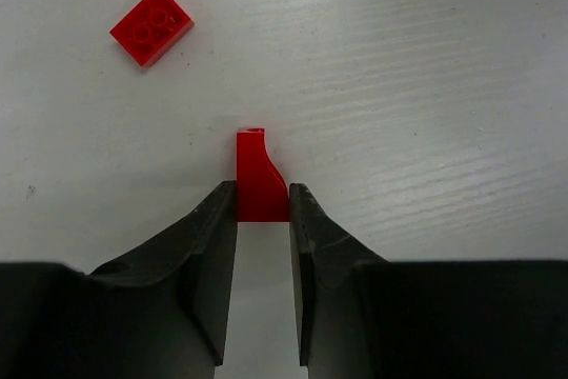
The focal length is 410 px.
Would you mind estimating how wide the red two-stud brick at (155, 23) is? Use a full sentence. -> A gripper closing on the red two-stud brick at (155, 23) needs an opening of about 2.3 cm.
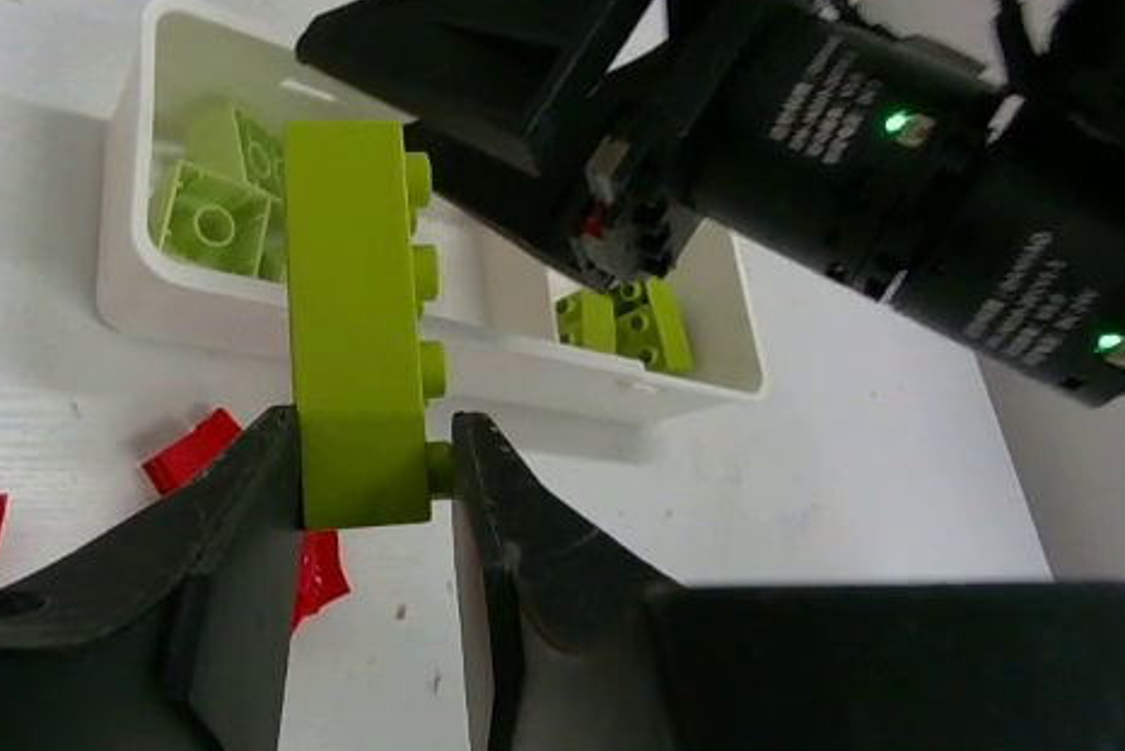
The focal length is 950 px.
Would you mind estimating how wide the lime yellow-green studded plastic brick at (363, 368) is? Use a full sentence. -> A gripper closing on the lime yellow-green studded plastic brick at (363, 368) needs an opening of about 2.0 cm.
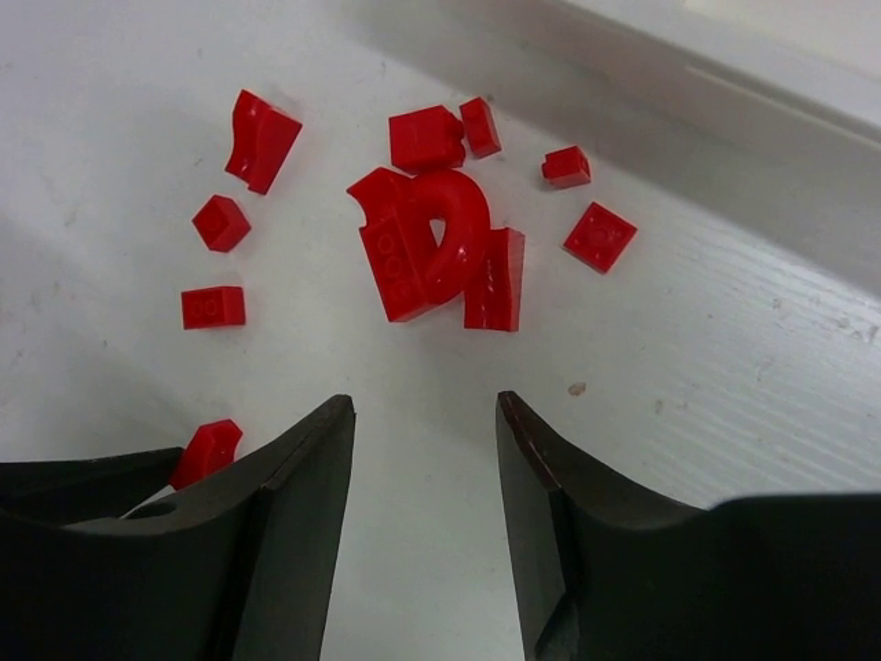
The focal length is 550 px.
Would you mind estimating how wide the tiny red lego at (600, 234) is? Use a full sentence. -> A gripper closing on the tiny red lego at (600, 234) needs an opening of about 1.6 cm.
